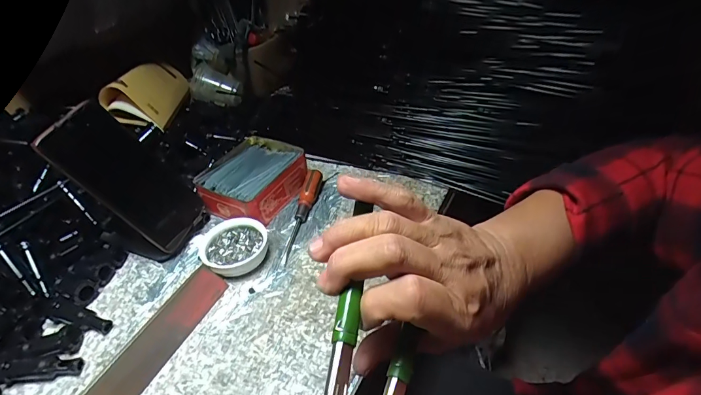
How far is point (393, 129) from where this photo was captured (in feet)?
1.88

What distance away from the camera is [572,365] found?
3.463ft

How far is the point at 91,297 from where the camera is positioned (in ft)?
1.35

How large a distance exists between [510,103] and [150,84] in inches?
21.42

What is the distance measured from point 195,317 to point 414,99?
1.364 ft

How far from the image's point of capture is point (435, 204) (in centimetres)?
48.4

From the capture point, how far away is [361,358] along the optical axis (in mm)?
222

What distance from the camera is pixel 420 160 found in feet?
1.74

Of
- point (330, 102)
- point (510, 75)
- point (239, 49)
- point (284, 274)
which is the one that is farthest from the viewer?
point (239, 49)

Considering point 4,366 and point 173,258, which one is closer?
point 4,366

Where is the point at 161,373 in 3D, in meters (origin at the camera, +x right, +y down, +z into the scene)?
(-0.168, 0.156, 0.344)

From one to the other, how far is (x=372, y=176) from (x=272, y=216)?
151mm

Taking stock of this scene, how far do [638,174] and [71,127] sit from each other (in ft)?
1.66

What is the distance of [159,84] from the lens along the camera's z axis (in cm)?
63.9

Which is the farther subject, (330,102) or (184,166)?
(330,102)

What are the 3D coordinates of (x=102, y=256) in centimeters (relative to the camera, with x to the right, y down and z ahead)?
(-28.7, 6.8, 44.6)

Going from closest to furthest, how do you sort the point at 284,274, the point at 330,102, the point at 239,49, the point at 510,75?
the point at 284,274 → the point at 510,75 → the point at 330,102 → the point at 239,49

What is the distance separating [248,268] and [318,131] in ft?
0.84

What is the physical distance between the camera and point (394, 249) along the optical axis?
183 mm

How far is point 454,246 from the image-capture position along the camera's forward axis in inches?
8.46

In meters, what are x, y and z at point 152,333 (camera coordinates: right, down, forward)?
(-0.182, 0.125, 0.355)

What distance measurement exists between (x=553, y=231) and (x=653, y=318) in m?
0.10
